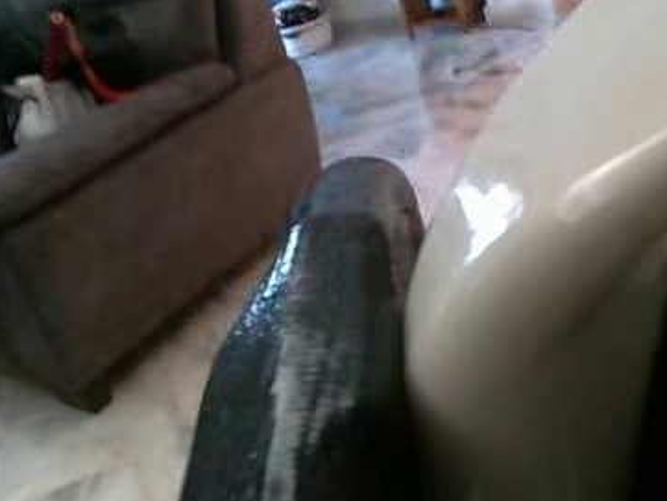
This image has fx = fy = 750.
the point at [459, 389] distance from viewpoint	63 mm
camera range to the point at [429, 424]	65 mm
the point at [599, 213] camera range	69 mm
measured depth of the point at [642, 368]	65 mm
